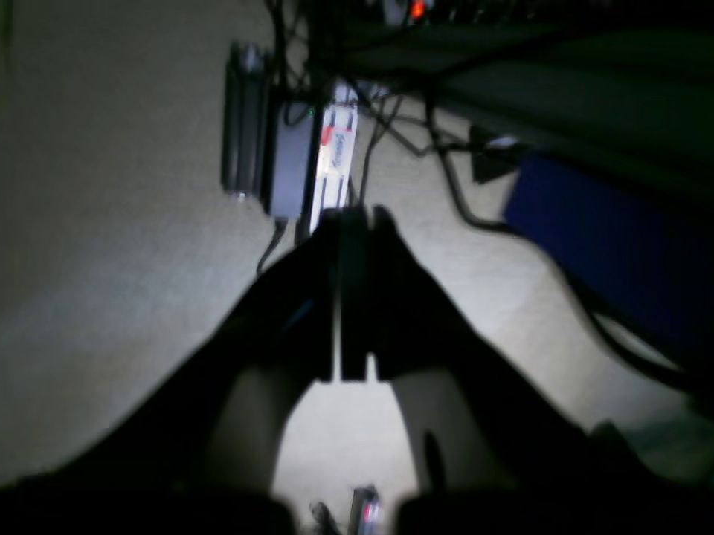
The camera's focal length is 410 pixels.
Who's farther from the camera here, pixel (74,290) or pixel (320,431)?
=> pixel (320,431)
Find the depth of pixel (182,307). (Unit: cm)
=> 81.8
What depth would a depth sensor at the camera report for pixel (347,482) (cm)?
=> 121.9
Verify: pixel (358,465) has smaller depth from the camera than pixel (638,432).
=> Yes
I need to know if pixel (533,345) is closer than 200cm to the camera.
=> Yes
